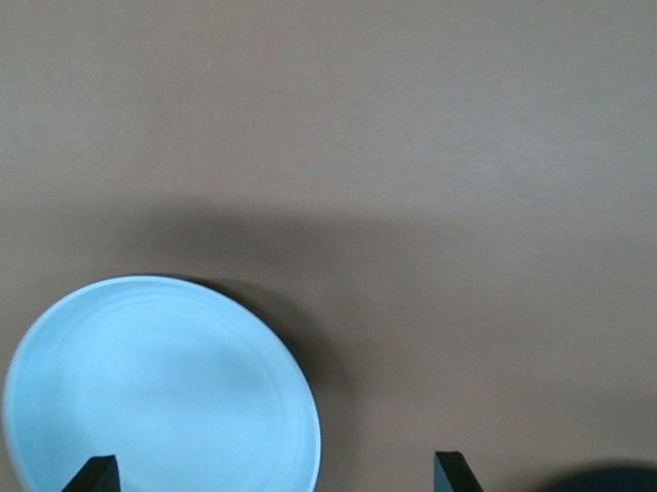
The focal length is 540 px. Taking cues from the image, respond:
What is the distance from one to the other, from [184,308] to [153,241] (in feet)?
0.151

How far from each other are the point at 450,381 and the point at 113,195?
23.6 cm

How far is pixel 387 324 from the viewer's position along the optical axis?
1.045 ft

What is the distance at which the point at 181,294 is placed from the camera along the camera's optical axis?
324 millimetres

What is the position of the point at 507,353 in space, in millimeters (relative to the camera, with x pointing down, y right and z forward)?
(63, 104, 311)

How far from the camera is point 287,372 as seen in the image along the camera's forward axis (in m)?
0.320

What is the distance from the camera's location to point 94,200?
33.4cm

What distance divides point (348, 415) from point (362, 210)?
0.127 meters

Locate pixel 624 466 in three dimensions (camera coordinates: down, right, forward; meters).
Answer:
(0.128, 0.171, 0.305)

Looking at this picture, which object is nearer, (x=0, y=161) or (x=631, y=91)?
(x=631, y=91)

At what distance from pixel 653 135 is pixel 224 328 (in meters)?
0.263

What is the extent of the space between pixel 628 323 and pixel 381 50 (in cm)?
20.6

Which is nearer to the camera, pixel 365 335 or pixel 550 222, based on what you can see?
pixel 550 222

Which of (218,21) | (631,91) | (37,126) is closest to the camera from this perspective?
(631,91)

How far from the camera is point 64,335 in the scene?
0.332m

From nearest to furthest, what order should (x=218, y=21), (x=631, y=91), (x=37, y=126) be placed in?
(x=631, y=91) → (x=218, y=21) → (x=37, y=126)

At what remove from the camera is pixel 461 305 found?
312 mm

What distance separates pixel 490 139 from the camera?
11.81 inches

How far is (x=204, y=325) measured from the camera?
1.075 ft

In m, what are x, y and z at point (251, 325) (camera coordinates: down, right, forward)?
(0.049, -0.046, 0.321)

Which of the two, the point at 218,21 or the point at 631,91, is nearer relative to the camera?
the point at 631,91

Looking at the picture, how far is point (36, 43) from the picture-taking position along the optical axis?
1.074 ft
